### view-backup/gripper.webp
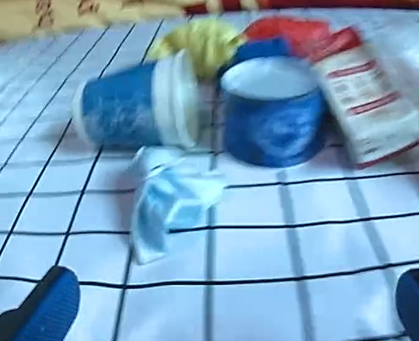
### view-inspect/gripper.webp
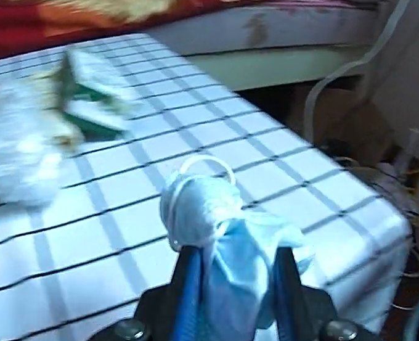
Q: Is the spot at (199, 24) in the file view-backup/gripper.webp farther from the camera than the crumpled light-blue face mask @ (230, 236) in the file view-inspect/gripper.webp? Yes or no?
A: Yes.
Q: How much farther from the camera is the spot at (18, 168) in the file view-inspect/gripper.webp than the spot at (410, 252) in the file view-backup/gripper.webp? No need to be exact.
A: 0.04 meters.
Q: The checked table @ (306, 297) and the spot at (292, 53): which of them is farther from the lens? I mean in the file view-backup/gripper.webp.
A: The spot at (292, 53).
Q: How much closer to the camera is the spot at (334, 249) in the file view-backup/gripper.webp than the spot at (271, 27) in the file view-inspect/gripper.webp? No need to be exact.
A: 0.60 meters.
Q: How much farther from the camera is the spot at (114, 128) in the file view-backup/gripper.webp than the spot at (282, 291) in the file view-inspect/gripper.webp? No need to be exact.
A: 0.15 meters.
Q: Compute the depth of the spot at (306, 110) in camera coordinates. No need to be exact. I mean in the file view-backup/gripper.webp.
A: About 0.23 meters.
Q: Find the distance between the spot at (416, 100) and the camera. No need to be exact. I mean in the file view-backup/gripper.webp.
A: About 0.21 meters.
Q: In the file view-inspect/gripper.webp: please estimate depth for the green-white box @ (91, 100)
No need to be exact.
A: About 0.29 meters.
